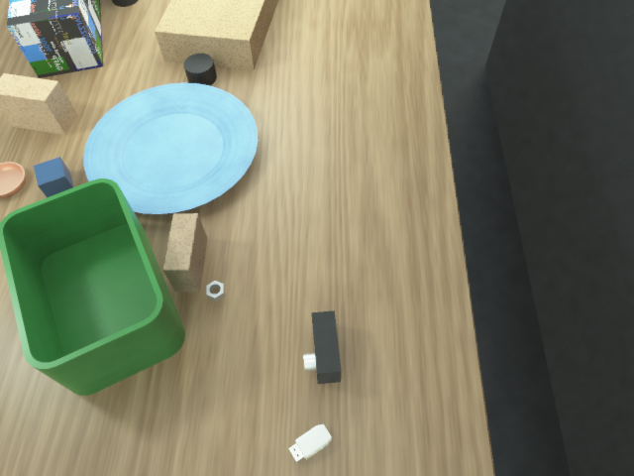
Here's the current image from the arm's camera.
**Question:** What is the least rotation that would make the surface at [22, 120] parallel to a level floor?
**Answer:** 90 deg

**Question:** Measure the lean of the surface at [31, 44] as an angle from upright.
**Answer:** 0 deg

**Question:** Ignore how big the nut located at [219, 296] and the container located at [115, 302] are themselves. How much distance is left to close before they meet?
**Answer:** 3.6 centimeters

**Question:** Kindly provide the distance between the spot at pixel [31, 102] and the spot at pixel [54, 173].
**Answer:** 11.0 centimeters

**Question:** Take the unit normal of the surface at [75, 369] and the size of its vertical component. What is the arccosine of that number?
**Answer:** 90 deg

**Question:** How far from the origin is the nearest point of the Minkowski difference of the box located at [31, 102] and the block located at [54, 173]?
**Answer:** 6.8 centimeters

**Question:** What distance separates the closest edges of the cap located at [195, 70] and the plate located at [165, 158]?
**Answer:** 0.9 centimeters

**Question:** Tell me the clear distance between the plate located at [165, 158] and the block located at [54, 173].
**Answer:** 2.2 centimeters

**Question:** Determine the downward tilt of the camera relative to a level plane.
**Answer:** 58 deg

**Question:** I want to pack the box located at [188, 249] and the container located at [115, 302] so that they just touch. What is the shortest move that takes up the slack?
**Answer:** 0.6 centimeters

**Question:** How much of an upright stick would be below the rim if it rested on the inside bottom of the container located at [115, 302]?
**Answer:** 8.3 centimeters

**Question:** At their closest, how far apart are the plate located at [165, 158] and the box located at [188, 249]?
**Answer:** 2.9 centimeters

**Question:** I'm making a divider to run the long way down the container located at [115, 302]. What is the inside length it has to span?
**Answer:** 18.0 centimeters

